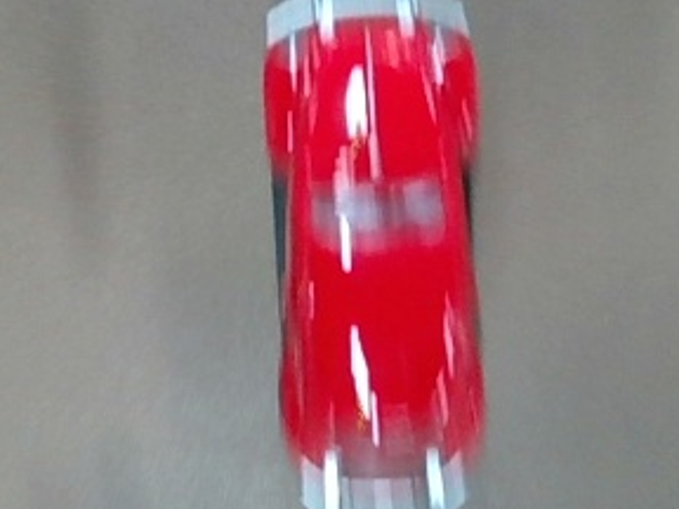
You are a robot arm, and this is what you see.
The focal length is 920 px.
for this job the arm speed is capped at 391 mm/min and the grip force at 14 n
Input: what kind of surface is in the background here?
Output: plain greyish-brown surface
Input: How long would a straight line from the red beetle toy at pixel x=373, y=253 to the point at x=670, y=128 be? A rough figure will do. Tell me briefly.
Output: It's about 3 inches.
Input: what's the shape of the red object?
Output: long and rounded, like a car
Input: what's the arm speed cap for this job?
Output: 391 mm/min
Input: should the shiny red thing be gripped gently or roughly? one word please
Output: gently
Input: Work out how far the red beetle toy at pixel x=373, y=253 is from the camera's viewpoint. A rough figure will do. Tell me briefly.
Output: I'd estimate 7 inches.
